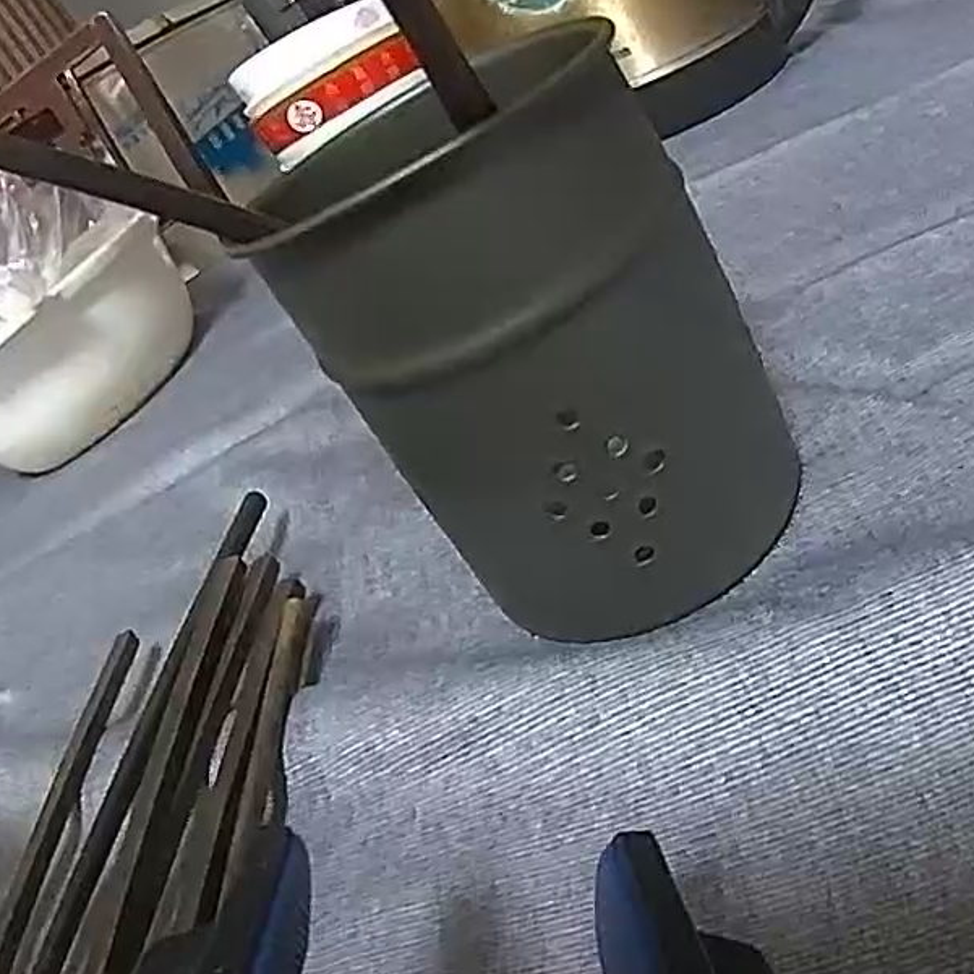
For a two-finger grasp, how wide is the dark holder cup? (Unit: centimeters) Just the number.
6.9
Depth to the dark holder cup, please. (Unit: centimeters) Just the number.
15.0
